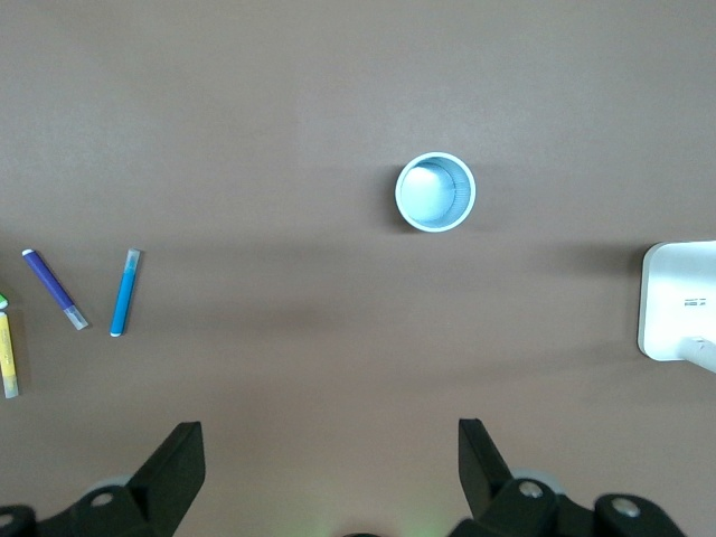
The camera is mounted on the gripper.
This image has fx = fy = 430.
Q: Camera-to-spot at pixel <357, 48> range?
A: 55.0 cm
Q: Checking: how far is the spot at pixel <199, 331> from my camera right now?
A: 62.8 cm
Q: In this picture, how far from the camera is the spot at pixel <476, 47>?
A: 54.8 cm
